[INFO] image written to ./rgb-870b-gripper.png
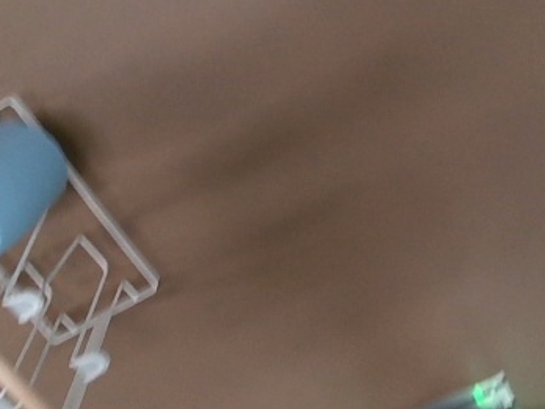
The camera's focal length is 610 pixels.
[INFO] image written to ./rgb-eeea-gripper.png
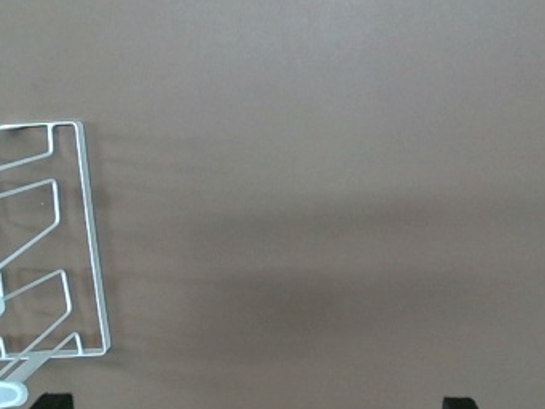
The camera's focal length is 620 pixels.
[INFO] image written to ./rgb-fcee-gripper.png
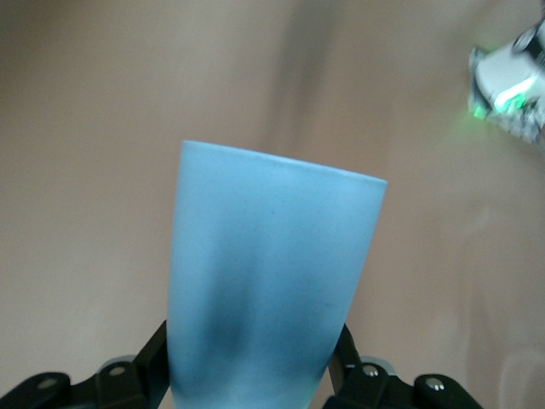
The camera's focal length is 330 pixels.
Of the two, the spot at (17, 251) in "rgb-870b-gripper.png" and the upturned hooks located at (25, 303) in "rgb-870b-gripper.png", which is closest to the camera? the upturned hooks located at (25, 303) in "rgb-870b-gripper.png"
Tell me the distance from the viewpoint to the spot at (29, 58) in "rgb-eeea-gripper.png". about 22.3 in
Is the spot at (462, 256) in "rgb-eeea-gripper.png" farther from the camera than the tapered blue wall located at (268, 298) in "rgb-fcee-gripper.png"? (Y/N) Y
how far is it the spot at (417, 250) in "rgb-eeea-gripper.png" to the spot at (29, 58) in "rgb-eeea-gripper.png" about 15.6 in
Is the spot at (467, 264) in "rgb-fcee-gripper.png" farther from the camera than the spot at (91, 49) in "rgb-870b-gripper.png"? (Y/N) Y
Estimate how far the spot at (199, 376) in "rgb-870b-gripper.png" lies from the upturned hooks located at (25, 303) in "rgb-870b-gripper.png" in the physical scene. about 11.0 in
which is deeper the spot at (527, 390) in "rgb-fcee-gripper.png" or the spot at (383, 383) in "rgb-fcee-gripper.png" the spot at (527, 390) in "rgb-fcee-gripper.png"
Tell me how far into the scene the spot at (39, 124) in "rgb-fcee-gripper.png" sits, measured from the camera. about 17.9 in
